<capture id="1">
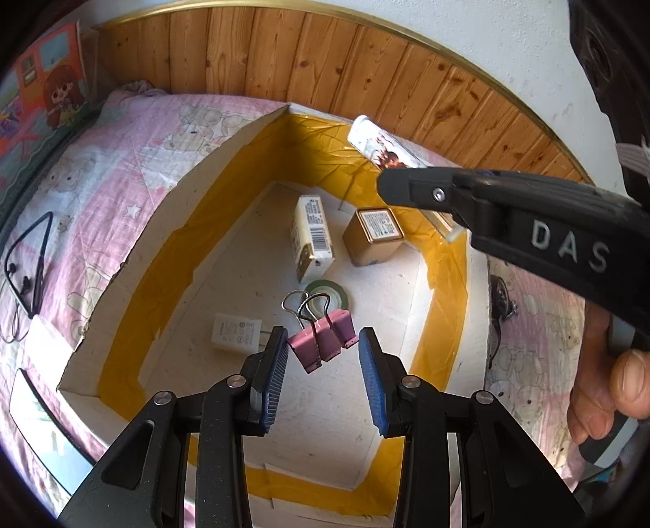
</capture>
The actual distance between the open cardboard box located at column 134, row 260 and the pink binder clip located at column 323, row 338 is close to 12 cm.
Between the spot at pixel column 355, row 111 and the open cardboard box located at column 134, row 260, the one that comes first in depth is the open cardboard box located at column 134, row 260.
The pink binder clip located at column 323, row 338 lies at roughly 12 cm from the camera.
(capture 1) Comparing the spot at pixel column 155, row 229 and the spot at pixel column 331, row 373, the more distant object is the spot at pixel column 331, row 373.
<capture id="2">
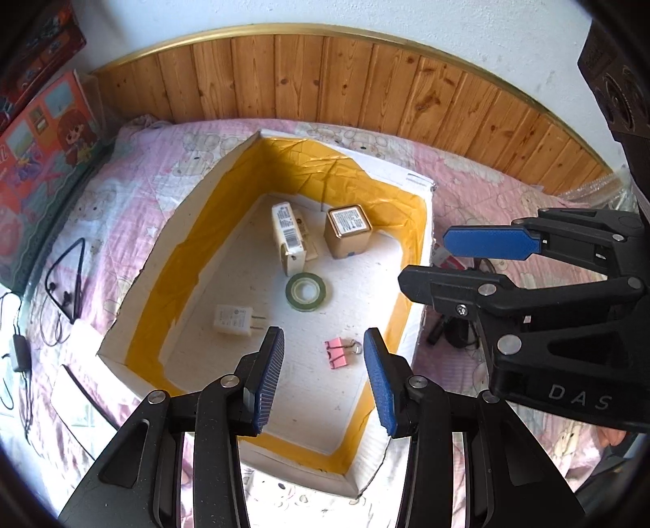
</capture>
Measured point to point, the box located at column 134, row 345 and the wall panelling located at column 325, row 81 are 53 cm apart.
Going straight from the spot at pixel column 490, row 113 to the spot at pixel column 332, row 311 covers 54 cm.
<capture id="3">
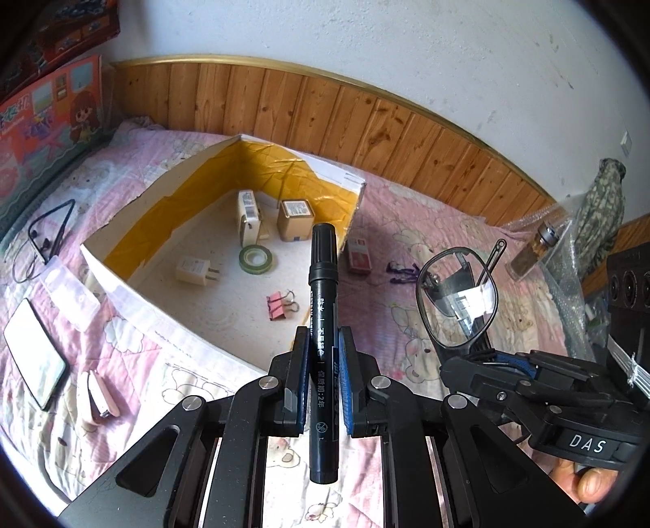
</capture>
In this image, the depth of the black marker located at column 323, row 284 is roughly 12 cm.
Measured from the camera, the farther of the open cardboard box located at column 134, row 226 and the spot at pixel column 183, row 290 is the spot at pixel column 183, row 290.
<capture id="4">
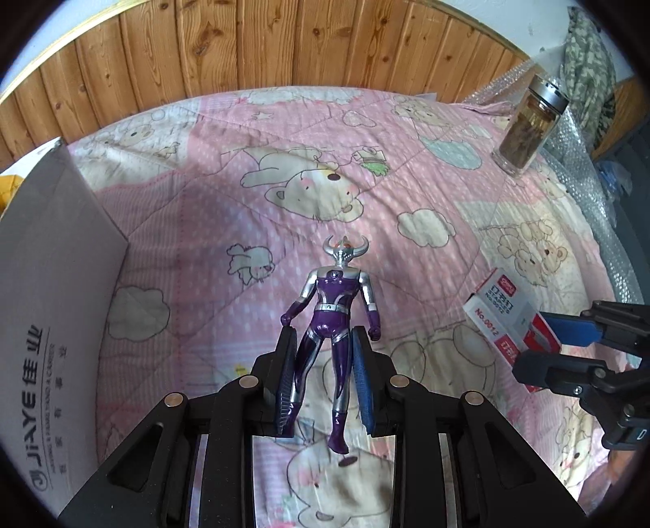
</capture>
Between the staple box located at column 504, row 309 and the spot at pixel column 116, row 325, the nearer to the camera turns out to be the staple box located at column 504, row 309.
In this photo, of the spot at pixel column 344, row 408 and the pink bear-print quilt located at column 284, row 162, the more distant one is the pink bear-print quilt located at column 284, row 162.
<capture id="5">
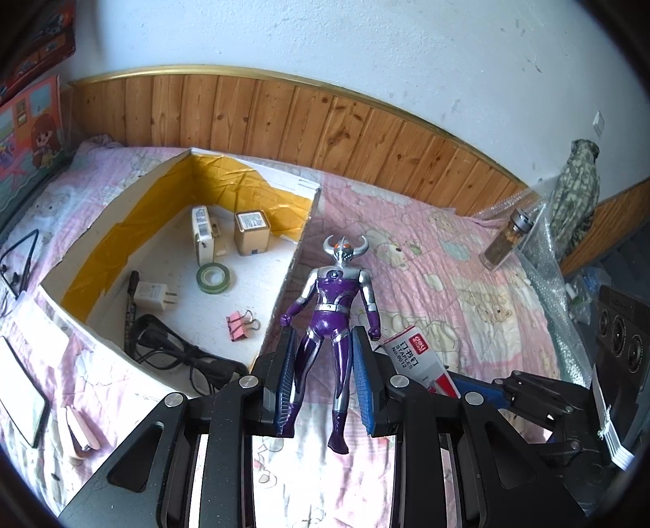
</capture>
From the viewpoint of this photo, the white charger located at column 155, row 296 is 26 cm away.
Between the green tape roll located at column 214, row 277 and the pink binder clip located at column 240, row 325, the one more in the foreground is the pink binder clip.
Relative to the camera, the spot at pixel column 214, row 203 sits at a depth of 39 cm.
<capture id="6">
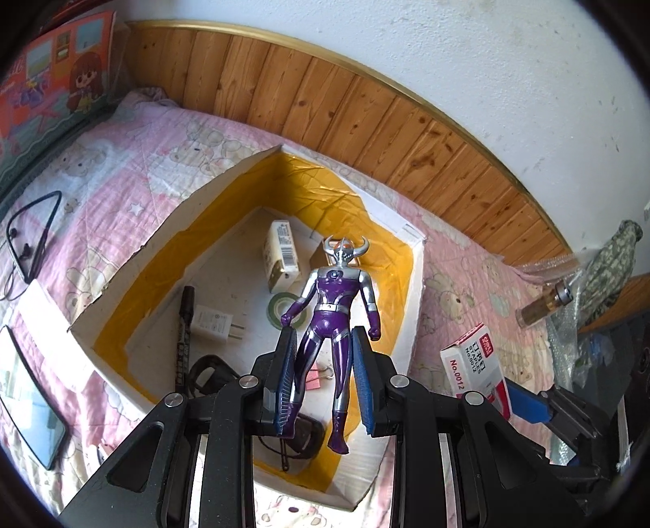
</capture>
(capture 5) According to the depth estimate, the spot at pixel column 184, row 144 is 53 cm from the camera.
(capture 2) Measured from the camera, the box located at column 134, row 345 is 18 cm away.
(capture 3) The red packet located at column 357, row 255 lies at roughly 40 cm from the camera.
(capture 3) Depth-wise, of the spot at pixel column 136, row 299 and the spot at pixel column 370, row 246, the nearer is the spot at pixel column 136, row 299.
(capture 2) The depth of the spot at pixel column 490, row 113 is 38 cm.
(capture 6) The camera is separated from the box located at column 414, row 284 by 26 cm.
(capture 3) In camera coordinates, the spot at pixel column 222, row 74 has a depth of 44 cm.
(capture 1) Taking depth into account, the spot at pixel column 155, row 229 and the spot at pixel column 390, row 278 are 25 cm apart.
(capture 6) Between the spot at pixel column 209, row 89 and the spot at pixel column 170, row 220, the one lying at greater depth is the spot at pixel column 209, row 89.
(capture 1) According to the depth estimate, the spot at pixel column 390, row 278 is 29 cm from the camera.
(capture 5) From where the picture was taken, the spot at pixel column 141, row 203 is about 27 cm away.
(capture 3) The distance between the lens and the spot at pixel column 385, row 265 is 42 cm.
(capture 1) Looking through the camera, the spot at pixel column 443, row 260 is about 25 cm away.
